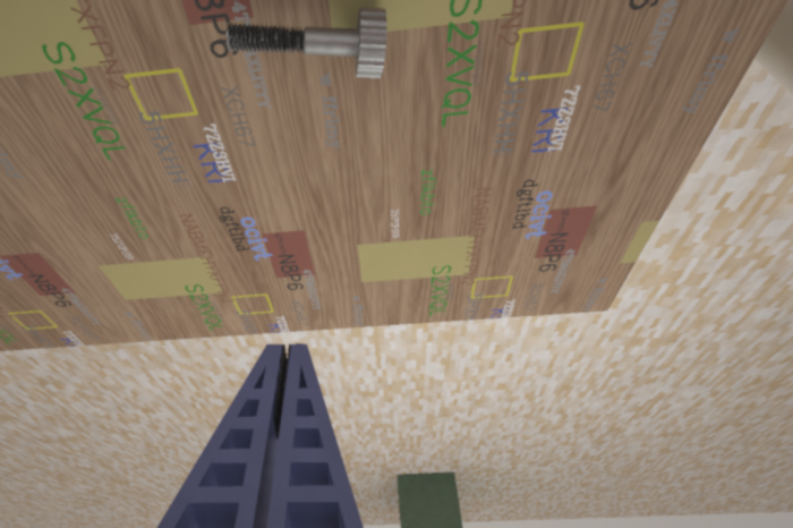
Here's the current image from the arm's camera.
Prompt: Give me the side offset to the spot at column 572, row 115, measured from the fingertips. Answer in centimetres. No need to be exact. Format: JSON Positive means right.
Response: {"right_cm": 14}

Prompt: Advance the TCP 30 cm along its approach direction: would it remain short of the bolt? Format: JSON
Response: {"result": false}

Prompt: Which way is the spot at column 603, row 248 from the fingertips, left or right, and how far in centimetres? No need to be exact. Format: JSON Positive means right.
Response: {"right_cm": 21}

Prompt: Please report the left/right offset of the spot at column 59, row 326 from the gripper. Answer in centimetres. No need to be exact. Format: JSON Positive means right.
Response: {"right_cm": -23}

